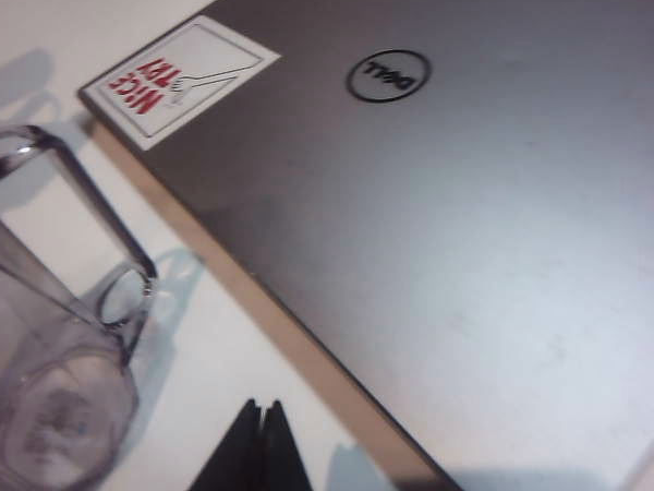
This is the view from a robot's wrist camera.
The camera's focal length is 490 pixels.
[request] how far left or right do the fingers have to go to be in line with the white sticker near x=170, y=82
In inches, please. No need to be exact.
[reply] It comes to 3 in to the left.
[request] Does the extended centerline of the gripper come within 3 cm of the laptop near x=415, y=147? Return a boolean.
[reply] False
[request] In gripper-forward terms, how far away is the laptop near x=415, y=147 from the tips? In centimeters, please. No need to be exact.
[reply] About 13 cm.
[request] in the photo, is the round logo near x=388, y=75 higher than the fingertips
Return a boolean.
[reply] True.
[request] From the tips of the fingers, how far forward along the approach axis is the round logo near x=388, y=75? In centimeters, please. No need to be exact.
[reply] Something like 18 cm.
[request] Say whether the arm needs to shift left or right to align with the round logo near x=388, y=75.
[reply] I'm going with right.
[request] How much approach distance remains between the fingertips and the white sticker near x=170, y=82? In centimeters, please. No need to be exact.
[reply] 22 cm or so.
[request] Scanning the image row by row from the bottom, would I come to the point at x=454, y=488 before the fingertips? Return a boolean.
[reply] True.
